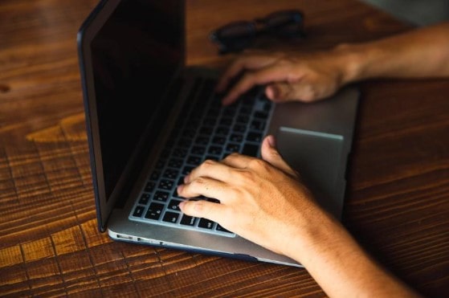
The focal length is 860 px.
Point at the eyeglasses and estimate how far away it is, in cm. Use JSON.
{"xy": [258, 28], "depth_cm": 133.1}
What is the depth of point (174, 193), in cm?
100.7
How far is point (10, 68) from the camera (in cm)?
121.0
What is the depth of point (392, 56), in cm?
120.2
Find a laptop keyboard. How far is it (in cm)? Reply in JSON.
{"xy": [202, 146], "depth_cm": 108.5}
